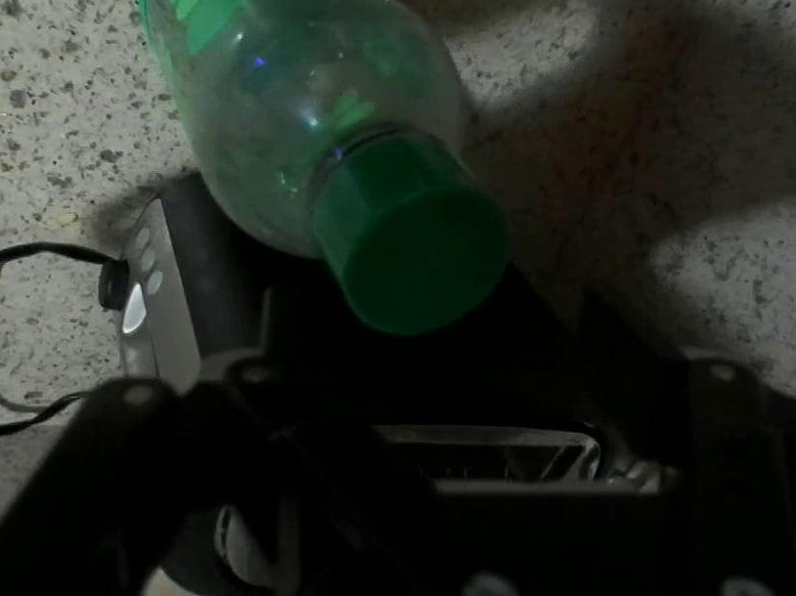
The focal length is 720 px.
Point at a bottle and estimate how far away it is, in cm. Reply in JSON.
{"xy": [308, 69], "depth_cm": 18.6}
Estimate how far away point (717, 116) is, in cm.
44.6
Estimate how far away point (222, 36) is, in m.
0.210
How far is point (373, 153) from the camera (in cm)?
16.5
